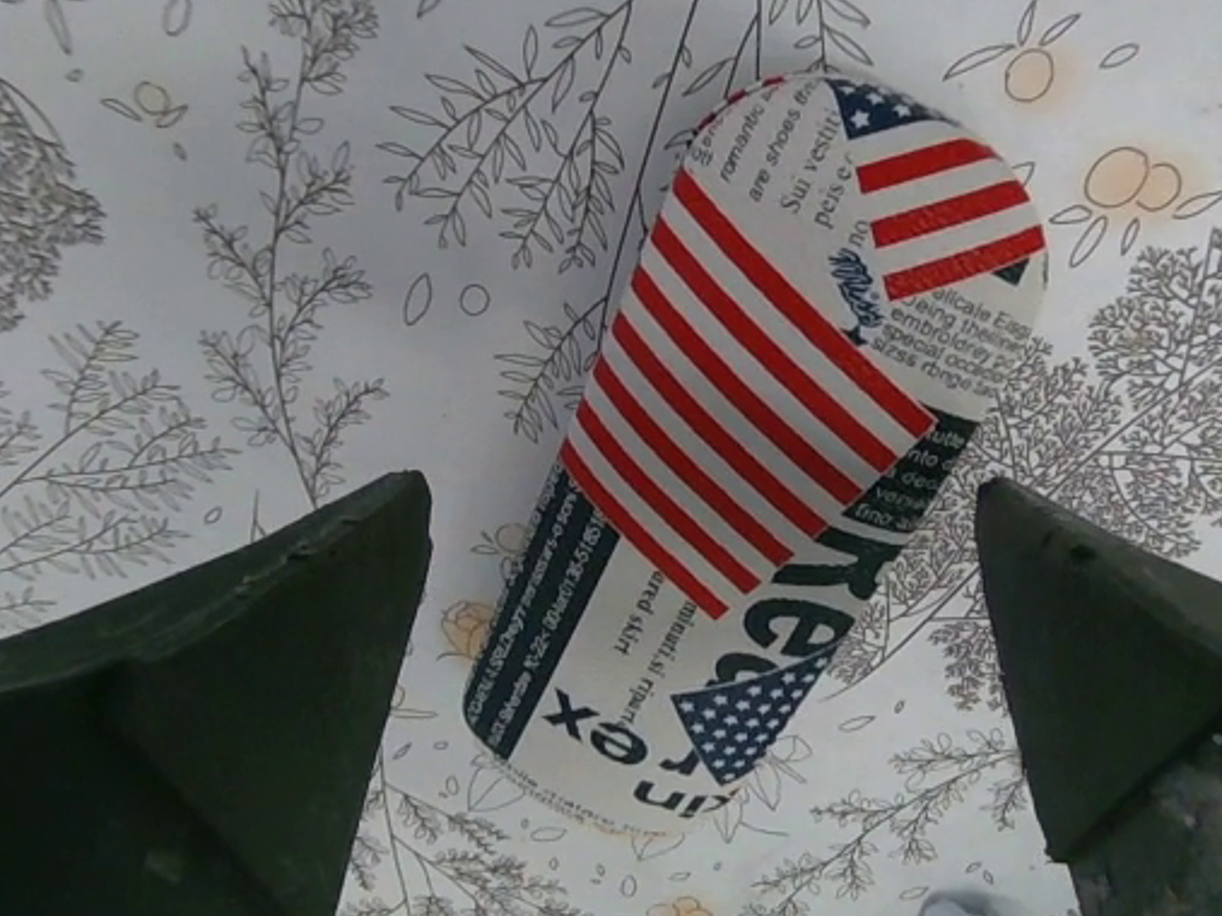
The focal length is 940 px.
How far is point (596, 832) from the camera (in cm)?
24.4
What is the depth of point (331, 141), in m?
0.17
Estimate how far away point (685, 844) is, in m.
0.24
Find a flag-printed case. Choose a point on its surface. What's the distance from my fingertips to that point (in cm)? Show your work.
Where the fingertips would meet: pixel (697, 500), depth: about 14.9 cm
Flag-printed case: pixel (820, 321), depth: about 13.8 cm
Ahead = object depth - fingertip depth = 13.8 - 14.9 = -1.1 cm
Right of the fingertips: about 1.8 cm
Down from the fingertips: about -2.7 cm
Straight-line distance = sqrt(ahead^2 + right^2 + down^2) = sqrt((-1.1)^2 + 1.8^2 + (-2.7)^2) = 3.4 cm
